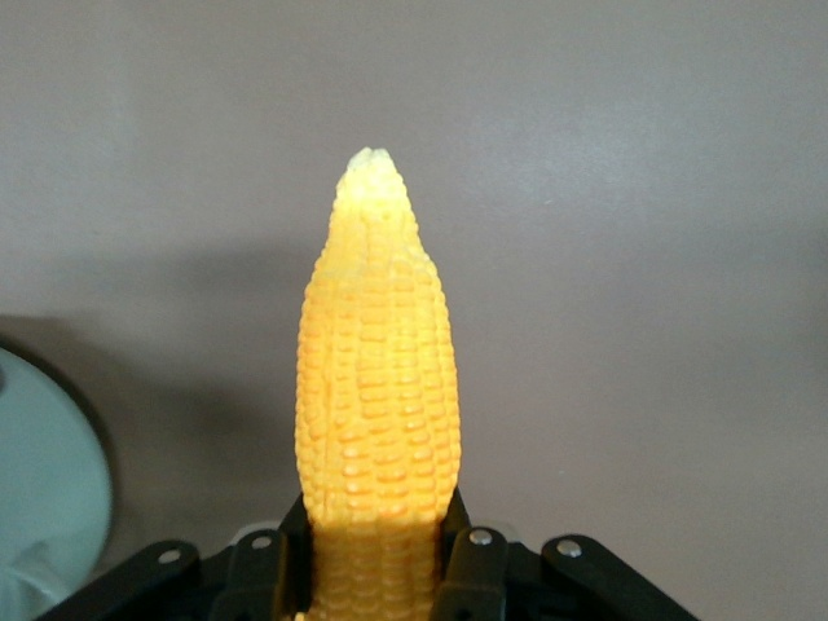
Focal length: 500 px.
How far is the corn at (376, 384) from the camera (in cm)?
12.3
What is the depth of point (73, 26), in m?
0.338
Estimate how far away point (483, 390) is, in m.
0.391
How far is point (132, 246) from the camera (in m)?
0.366
